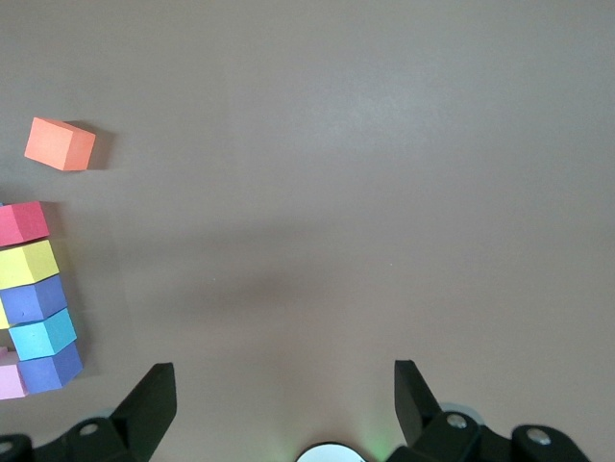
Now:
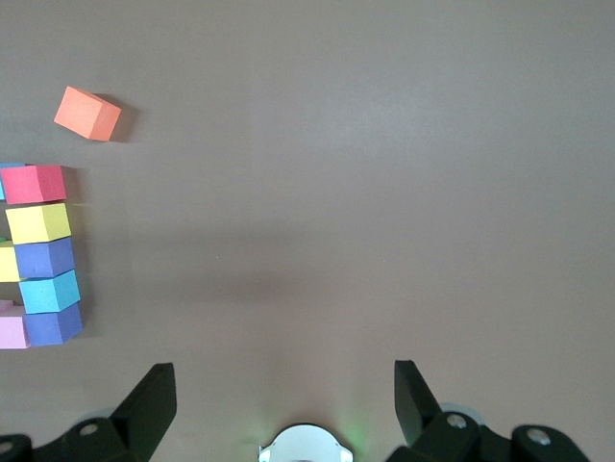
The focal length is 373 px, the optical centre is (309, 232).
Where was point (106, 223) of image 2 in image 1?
[94, 256]
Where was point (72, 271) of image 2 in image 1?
[65, 310]
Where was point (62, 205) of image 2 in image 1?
[46, 242]
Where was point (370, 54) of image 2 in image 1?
[352, 46]
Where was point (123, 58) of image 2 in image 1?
[91, 80]
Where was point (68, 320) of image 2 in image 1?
[66, 361]
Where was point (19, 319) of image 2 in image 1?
[14, 367]
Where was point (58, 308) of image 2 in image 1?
[52, 351]
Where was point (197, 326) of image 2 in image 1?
[202, 353]
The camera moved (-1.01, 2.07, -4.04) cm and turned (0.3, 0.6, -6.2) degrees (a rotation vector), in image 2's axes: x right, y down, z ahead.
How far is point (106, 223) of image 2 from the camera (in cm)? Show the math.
In image 1: (94, 256)
Lens distortion: small
Corrected for the turn = (94, 256) rotated by (-0.3, -0.6, 6.2) degrees = (87, 234)
Disparity in x = 87 - 106 = -19 px
Pixels from centre = 87 - 309 = -222 px
Depth = (focal length * move right - pixels from centre * move ahead) / disparity = (373 * (-1.01) - (-222) * (-4.04)) / (-19) = (-376.73 - 896.88) / (-19) = -1273.61 / (-19) = 67.0 cm
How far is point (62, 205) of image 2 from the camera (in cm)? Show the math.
In image 1: (46, 242)
Lens distortion: small
Corrected for the turn = (46, 242) rotated by (-0.3, -0.6, 6.2) degrees = (40, 215)
Disparity in x = 40 - 62 = -22 px
Pixels from centre = 40 - 309 = -269 px
Depth = (focal length * move right - pixels from centre * move ahead) / disparity = (373 * (-1.01) - (-269) * (-4.04)) / (-22) = (-376.73 - 1086.76) / (-22) = -1463.49 / (-22) = 66.5 cm
